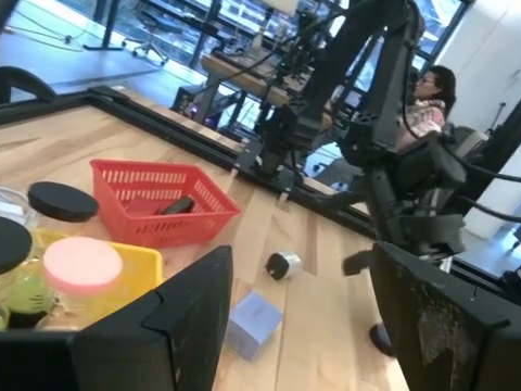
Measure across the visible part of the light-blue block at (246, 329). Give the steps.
Physical size ≈ 5.8 cm
Edges: (232, 348), (267, 302)
Size in the image = √((267 − 232)² + (348 − 302)²) = 58 px
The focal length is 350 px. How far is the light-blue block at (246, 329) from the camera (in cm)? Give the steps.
Distance = focal length × physical size ÷ size in the image = 350 × 5.8 ÷ 58 = 35.0 cm
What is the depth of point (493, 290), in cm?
71.8
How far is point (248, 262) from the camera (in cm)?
46.2
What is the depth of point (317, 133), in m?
0.64
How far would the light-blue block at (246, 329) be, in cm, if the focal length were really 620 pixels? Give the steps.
Distance = focal length × physical size ÷ size in the image = 620 × 5.8 ÷ 58 = 62.0 cm
